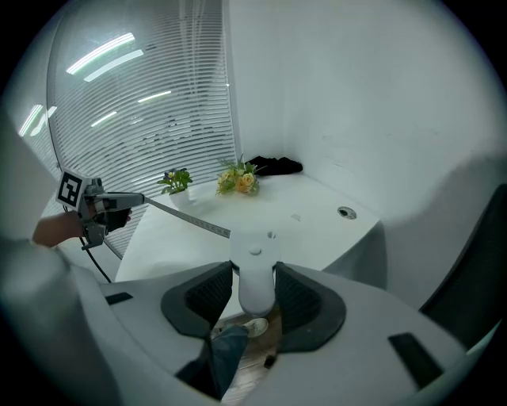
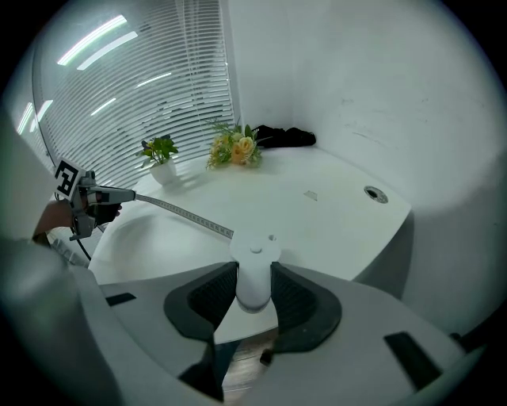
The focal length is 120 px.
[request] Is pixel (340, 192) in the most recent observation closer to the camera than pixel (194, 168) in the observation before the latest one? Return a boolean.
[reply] True
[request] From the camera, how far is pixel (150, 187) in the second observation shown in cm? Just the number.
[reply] 33.9
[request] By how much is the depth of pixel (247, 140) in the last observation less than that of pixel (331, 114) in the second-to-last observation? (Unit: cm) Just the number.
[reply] 6.1
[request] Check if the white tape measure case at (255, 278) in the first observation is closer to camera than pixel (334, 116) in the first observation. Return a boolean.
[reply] True
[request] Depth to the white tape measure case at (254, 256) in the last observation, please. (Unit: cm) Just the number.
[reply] 10.8
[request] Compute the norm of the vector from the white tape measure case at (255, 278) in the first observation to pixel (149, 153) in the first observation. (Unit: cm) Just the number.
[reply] 70.5
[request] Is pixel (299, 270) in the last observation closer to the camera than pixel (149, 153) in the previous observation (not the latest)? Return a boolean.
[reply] True
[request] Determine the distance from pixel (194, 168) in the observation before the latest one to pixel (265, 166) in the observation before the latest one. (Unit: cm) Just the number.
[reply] 37.8
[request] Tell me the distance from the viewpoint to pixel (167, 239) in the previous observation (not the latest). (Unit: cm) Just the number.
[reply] 29.3
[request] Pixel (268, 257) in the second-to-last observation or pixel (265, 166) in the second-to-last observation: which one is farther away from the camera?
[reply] pixel (265, 166) in the second-to-last observation
